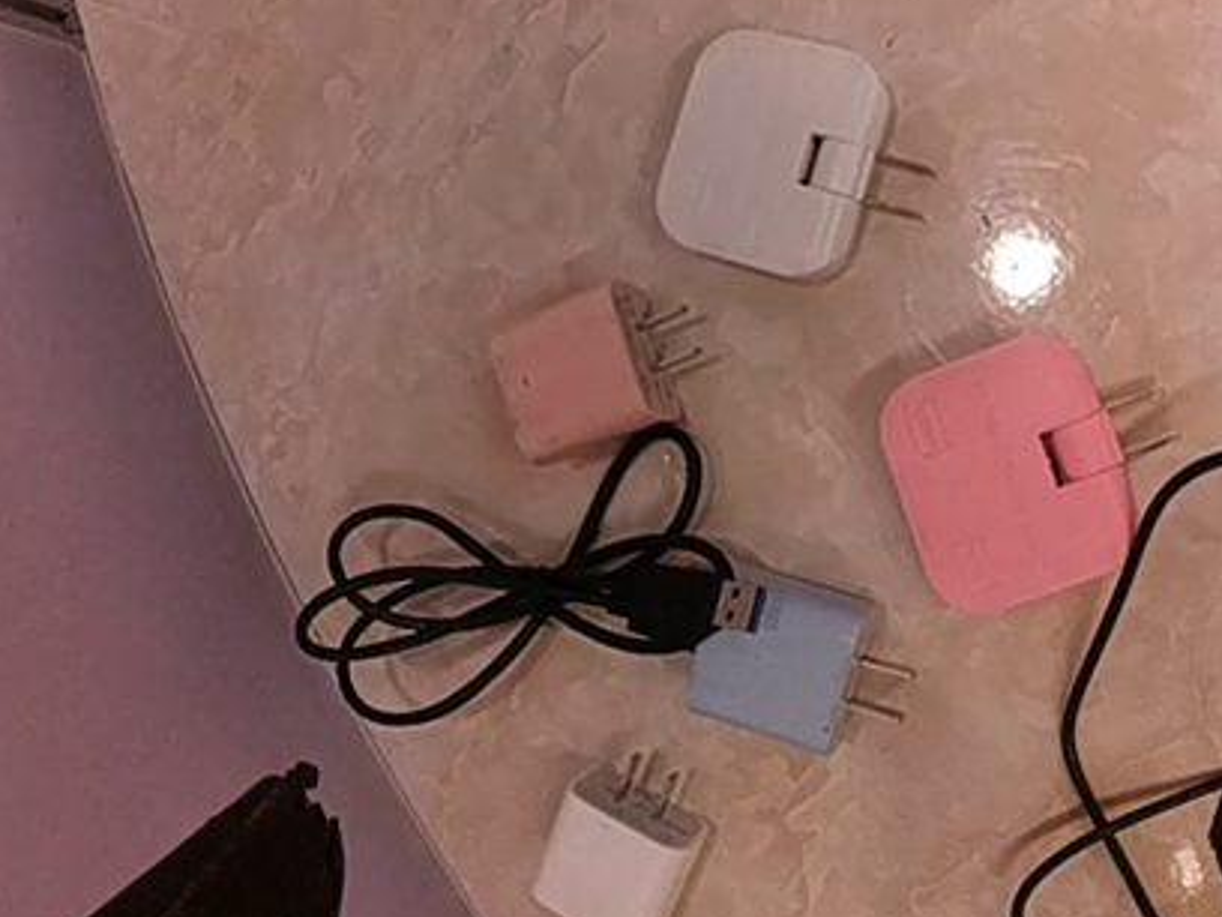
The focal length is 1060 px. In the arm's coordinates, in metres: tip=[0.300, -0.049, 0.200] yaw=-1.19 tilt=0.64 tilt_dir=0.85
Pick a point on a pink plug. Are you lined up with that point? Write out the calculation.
Pink plug: pixel (1004, 448)
Going straight down, the gripper lands at: (992, 579)
Offset right in the image ≈ 0.004 m
Offset up in the image ≈ 0.034 m
Image right, in the arm's axes = (cos(yaw), sin(yaw)) = (cos(-1.19), sin(-1.19)) = (0.372, -0.928)
Image up, in the arm's axes = (-sin(yaw), cos(yaw)) = (0.928, 0.372)
Move = offset right × image right + offset up × image up = 0.004 × (0.372, -0.928) + 0.034 × (0.928, 0.372) = (0.033, 0.009) m
Target = tip + move = (0.300, -0.049) + (0.033, 0.009) = (0.333, -0.040) m
Distance to move = √(0.033² + 0.009²) = 0.034 m
Lined up (within 0.02 m)? 0.034 ≥ 0.02, so no
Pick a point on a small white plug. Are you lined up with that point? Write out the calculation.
Small white plug: pixel (624, 843)
Going straight down, the gripper lands at: (992, 579)
Offset right in the image ≈ -0.104 m
Offset up in the image ≈ -0.081 m
Image right, in the arm's axes = (cos(yaw), sin(yaw)) = (cos(-1.19), sin(-1.19)) = (0.372, -0.928)
Image up, in the arm's axes = (-sin(yaw), cos(yaw)) = (0.928, 0.372)
Move = offset right × image right + offset up × image up = -0.104 × (0.372, -0.928) + (-0.081) × (0.928, 0.372) = (-0.114, 0.066) m
Target = tip + move = (0.300, -0.049) + (-0.114, 0.066) = (0.186, 0.017) m
Distance to move = √((-0.114)² + 0.066²) = 0.132 m
Lined up (within 0.02 m)? 0.132 ≥ 0.02, so no
